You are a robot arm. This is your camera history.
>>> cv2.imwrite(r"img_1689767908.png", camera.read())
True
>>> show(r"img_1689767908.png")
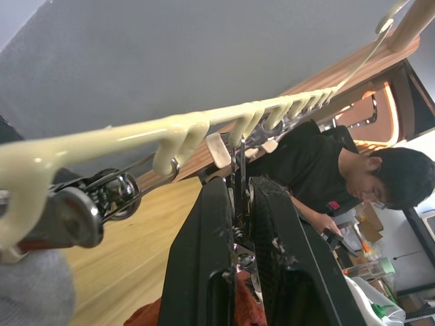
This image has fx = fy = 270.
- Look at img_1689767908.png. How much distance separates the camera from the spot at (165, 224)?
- around 430 mm
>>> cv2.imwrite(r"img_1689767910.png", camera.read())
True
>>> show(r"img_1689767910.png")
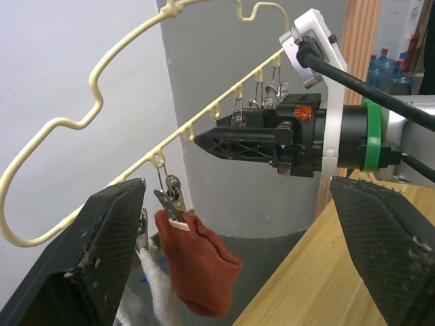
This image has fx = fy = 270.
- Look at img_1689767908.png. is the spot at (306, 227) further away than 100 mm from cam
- nope
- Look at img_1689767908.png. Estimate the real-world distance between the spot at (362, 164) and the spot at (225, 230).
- around 1060 mm
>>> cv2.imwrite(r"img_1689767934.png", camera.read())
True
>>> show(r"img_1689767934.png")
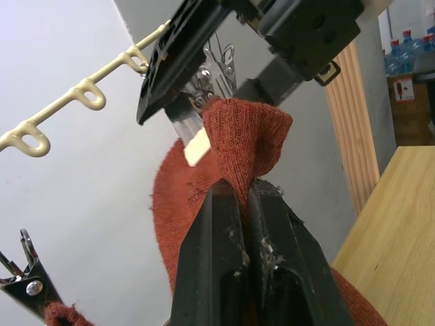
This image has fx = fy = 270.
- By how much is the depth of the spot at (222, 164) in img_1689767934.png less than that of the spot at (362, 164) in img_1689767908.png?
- 892 mm
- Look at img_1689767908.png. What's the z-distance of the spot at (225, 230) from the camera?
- around 68 mm
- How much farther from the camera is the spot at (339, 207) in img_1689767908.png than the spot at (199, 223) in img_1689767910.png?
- 889 mm
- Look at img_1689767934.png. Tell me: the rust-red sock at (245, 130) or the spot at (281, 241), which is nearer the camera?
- the spot at (281, 241)
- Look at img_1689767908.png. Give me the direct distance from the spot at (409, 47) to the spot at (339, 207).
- around 825 mm
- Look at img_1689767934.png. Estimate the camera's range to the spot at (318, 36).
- around 109 mm
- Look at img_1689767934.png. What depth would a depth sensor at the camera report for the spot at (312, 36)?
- around 108 mm
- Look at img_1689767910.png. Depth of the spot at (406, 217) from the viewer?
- around 66 mm
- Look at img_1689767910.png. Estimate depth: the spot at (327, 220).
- around 432 mm
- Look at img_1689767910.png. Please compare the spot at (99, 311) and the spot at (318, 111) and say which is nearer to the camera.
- the spot at (99, 311)
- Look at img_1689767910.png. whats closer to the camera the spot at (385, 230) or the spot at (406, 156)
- the spot at (385, 230)
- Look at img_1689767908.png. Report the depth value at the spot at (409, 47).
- around 368 mm
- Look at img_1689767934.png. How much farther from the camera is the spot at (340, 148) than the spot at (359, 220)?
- around 75 mm
